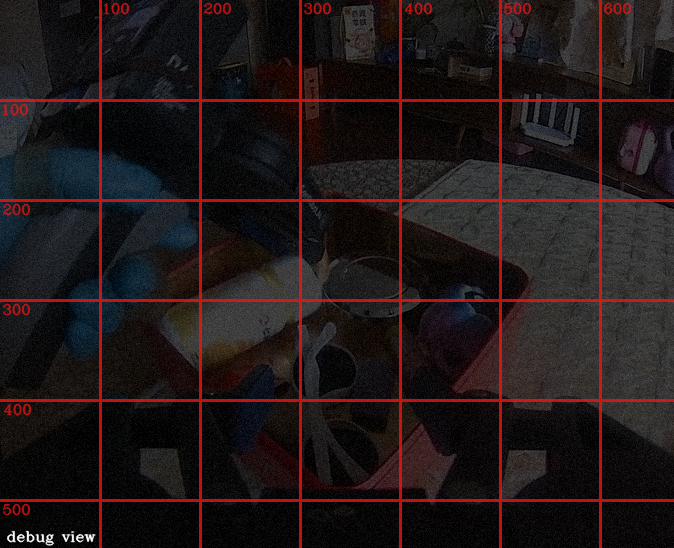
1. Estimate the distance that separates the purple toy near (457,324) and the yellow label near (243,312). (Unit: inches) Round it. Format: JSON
{"estimate_in": 5}
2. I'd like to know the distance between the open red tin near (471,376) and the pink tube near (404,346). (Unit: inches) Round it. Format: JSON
{"estimate_in": 3}
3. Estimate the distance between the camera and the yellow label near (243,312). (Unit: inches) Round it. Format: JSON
{"estimate_in": 10}
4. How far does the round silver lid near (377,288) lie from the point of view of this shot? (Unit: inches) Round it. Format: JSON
{"estimate_in": 11}
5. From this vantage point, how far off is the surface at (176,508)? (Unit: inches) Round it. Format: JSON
{"estimate_in": 2}
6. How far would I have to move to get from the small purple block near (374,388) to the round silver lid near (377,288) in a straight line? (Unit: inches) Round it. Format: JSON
{"estimate_in": 3}
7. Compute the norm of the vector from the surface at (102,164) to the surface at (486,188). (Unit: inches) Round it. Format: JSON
{"estimate_in": 17}
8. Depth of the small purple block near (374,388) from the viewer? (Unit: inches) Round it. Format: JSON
{"estimate_in": 9}
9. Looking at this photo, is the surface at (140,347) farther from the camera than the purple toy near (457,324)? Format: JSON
{"estimate": true}
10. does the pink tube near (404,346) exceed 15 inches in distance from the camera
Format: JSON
{"estimate": false}
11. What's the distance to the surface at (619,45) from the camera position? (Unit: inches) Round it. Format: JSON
{"estimate_in": 46}
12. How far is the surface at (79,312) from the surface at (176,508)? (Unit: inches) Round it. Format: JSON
{"estimate_in": 4}
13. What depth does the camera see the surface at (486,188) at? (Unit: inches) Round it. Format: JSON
{"estimate_in": 18}
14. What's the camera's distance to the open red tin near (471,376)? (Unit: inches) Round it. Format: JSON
{"estimate_in": 7}
